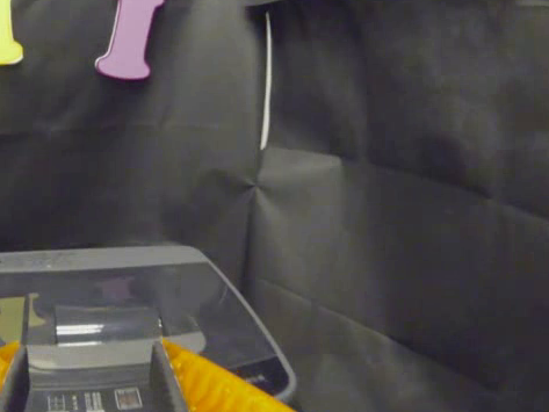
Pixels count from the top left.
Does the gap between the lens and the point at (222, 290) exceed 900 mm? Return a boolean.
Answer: False
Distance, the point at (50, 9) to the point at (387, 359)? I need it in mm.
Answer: 1140
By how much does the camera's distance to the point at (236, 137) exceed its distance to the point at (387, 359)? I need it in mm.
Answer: 176
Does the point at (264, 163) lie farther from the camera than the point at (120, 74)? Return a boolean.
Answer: True
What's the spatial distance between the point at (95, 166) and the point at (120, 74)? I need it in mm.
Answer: 260
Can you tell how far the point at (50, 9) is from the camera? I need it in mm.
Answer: 611
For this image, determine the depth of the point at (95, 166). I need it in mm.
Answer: 792
